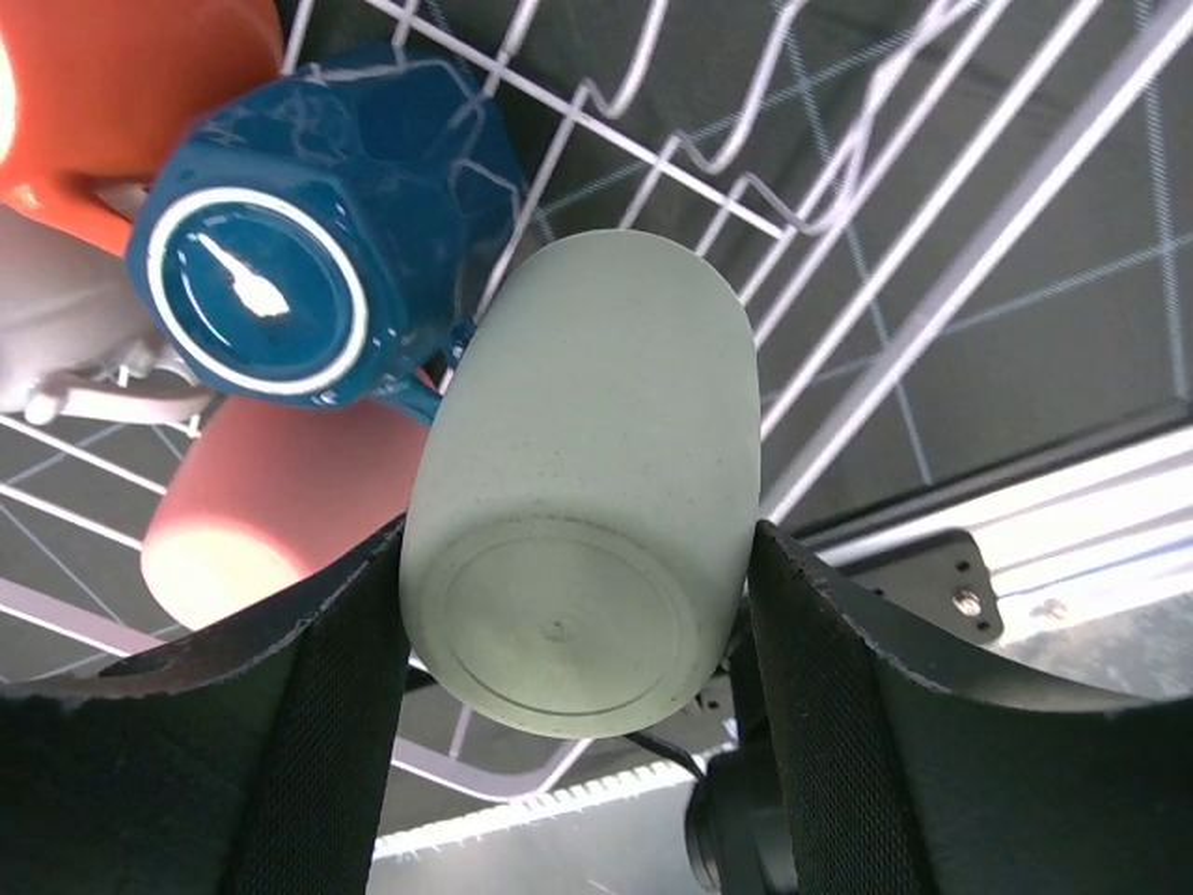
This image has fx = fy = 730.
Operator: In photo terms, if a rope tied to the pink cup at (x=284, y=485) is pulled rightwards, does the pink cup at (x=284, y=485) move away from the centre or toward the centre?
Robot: toward the centre
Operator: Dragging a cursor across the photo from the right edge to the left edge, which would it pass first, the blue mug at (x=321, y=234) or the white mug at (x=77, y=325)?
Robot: the blue mug
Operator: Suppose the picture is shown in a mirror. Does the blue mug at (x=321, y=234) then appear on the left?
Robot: no
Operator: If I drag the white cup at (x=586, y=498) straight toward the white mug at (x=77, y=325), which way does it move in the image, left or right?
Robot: left
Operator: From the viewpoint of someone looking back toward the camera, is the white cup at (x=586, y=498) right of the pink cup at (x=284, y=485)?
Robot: no
